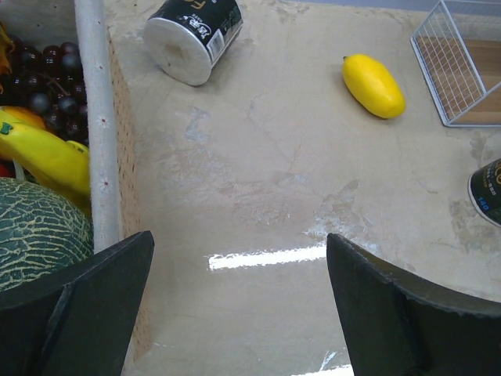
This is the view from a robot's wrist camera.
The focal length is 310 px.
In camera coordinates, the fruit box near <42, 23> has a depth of 312 mm.
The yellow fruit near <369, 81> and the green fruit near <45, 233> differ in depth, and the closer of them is the green fruit.
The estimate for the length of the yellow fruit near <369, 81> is 117 mm.
